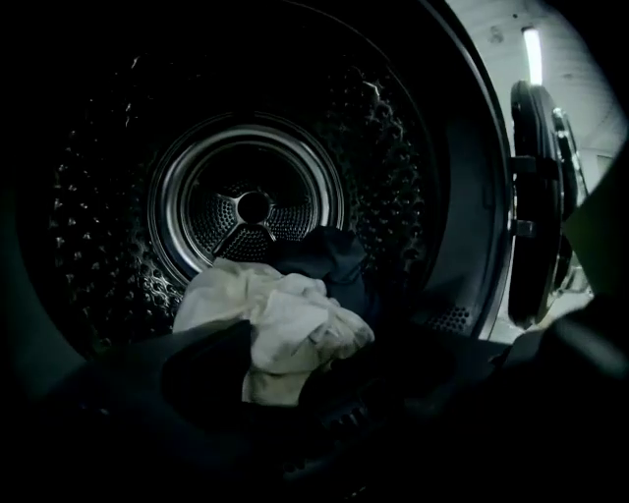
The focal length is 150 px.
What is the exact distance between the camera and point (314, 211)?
49.3cm

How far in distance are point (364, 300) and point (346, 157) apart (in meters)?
0.414

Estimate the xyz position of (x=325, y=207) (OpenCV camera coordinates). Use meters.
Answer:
(0.033, -0.146, 0.493)

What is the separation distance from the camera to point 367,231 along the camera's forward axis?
0.411 meters

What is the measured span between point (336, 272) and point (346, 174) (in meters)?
0.365

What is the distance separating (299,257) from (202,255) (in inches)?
13.12

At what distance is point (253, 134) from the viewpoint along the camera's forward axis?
351 mm

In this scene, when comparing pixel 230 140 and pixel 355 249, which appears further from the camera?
pixel 230 140

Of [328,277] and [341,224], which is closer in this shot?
[328,277]

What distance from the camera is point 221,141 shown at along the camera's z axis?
32.3cm

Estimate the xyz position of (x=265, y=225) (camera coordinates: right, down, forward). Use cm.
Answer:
(-15.4, -7.7, 43.8)

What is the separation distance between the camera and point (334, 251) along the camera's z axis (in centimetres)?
25.1

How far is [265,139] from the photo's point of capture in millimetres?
373

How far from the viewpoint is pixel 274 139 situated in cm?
38.2

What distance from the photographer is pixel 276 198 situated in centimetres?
43.7

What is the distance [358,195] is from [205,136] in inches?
18.77

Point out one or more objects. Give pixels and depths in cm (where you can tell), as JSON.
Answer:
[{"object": "dark garment", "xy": [329, 256], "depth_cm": 24.4}, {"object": "cream cloth", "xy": [279, 319]}]
